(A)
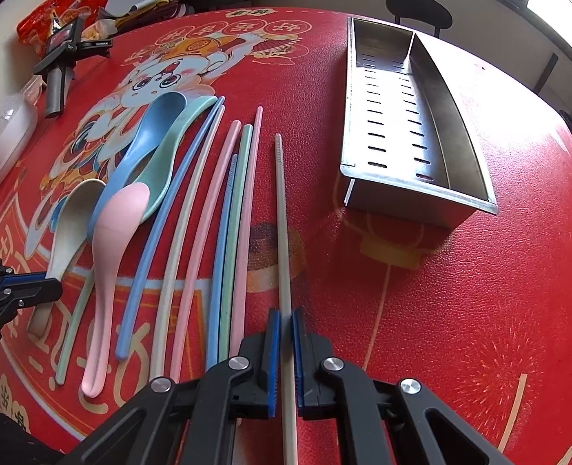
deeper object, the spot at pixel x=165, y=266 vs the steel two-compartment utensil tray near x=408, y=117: the steel two-compartment utensil tray near x=408, y=117
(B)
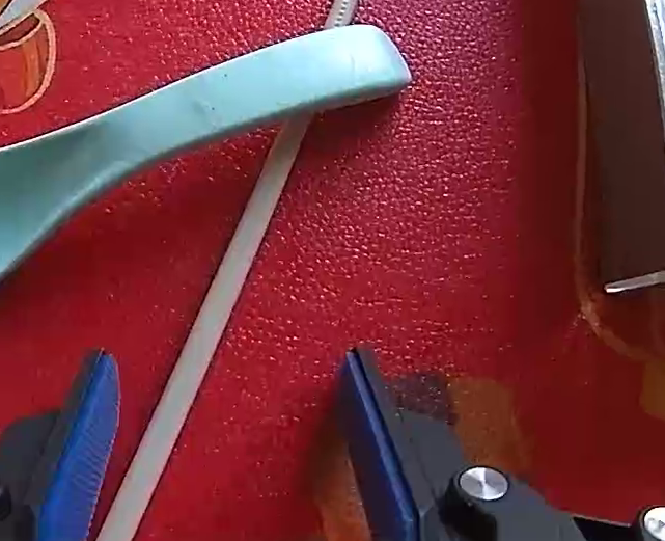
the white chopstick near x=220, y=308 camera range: 13.2 cm
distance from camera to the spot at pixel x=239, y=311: 13.4 cm
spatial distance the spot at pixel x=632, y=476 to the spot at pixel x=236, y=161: 12.3 cm
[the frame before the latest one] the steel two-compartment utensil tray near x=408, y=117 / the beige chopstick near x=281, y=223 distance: 15.6 cm
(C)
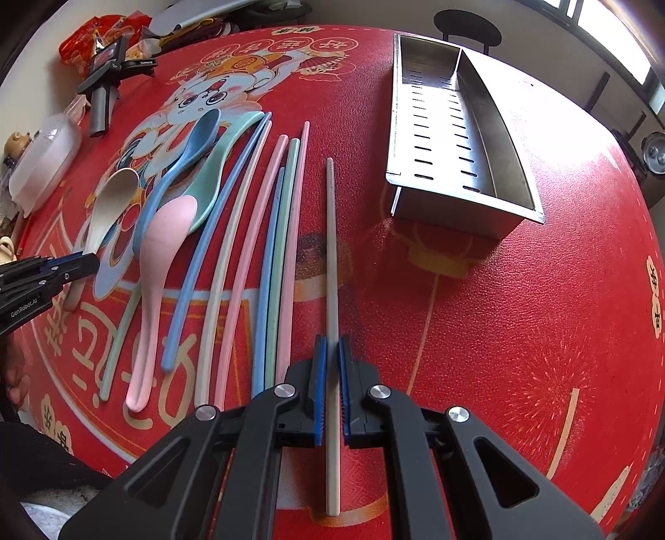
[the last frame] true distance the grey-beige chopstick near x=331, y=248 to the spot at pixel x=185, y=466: 13.1 cm
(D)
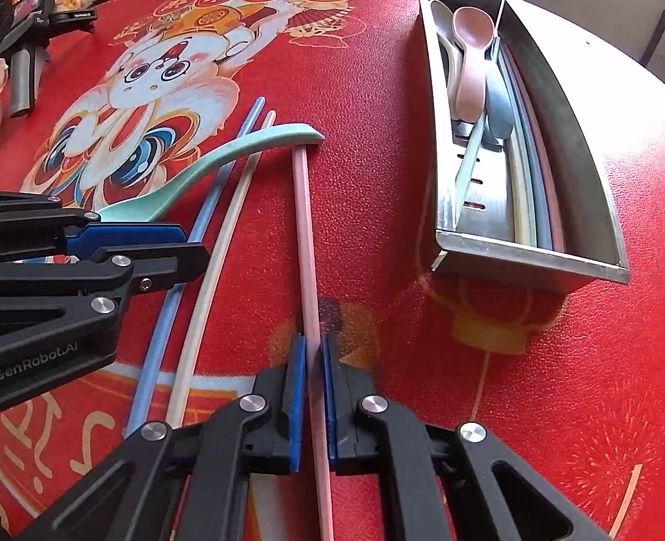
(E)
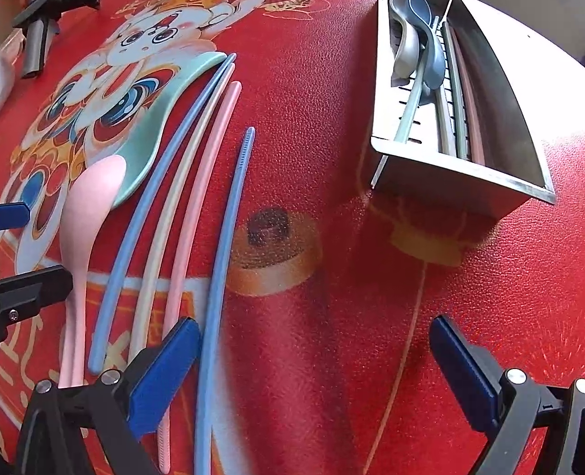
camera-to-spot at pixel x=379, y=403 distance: 10.4 cm
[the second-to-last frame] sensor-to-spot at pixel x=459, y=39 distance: 18.1 cm
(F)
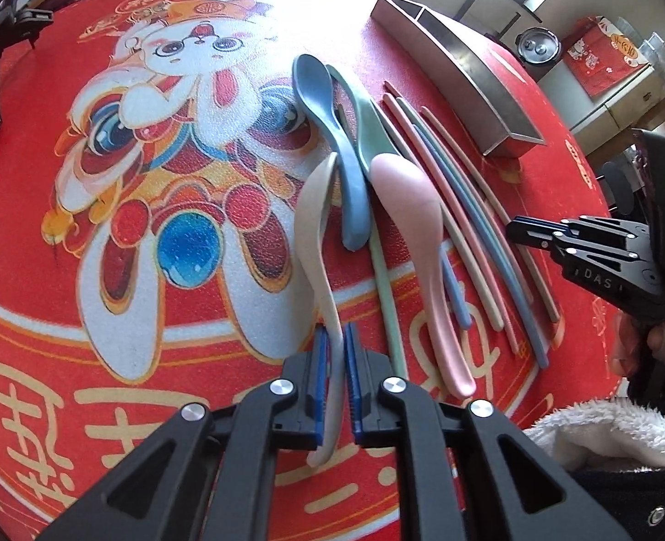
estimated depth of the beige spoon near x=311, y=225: 12.3 cm
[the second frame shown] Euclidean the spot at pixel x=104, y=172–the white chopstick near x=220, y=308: 3.7 cm
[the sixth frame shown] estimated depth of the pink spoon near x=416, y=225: 13.9 cm
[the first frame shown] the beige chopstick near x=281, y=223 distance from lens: 15.1 cm
